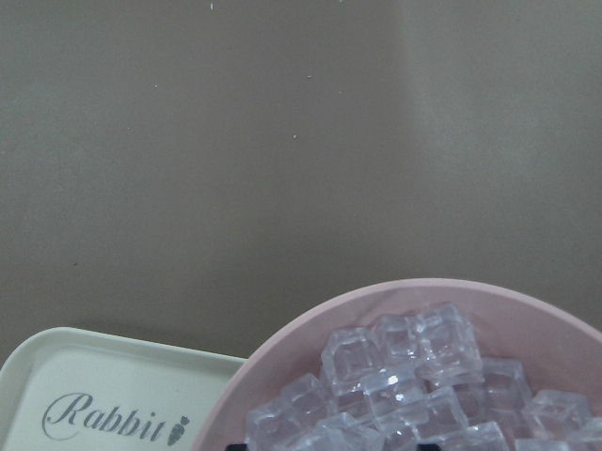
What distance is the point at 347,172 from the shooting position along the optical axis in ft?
1.042

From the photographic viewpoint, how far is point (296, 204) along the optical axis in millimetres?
310

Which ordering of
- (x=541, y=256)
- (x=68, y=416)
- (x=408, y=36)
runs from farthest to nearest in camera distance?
(x=408, y=36), (x=541, y=256), (x=68, y=416)

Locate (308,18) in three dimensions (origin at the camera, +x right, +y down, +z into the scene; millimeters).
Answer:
(6, -180, 375)

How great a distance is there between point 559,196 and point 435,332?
171 mm

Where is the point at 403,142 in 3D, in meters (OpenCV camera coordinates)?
(0.076, -0.064, 0.324)

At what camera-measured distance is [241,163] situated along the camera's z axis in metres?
0.325

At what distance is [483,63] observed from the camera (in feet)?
1.141

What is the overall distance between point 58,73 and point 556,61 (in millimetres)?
406

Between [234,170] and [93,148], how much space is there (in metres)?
0.113

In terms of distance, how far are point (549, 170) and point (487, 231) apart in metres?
0.068

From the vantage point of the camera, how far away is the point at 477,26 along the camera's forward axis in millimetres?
362

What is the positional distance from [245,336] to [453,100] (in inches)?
9.20

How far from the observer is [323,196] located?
1.021 ft

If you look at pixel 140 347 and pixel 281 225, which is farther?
pixel 281 225

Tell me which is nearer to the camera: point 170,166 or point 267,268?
point 267,268

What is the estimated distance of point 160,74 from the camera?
0.360m

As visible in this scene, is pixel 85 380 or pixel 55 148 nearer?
pixel 85 380

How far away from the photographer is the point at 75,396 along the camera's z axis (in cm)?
26.6

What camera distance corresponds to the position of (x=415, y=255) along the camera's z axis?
29.1 centimetres

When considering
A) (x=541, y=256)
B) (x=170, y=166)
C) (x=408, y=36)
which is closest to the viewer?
(x=541, y=256)

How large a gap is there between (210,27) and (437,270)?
0.909 ft

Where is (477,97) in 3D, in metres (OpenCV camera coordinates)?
(0.135, -0.101, 0.336)
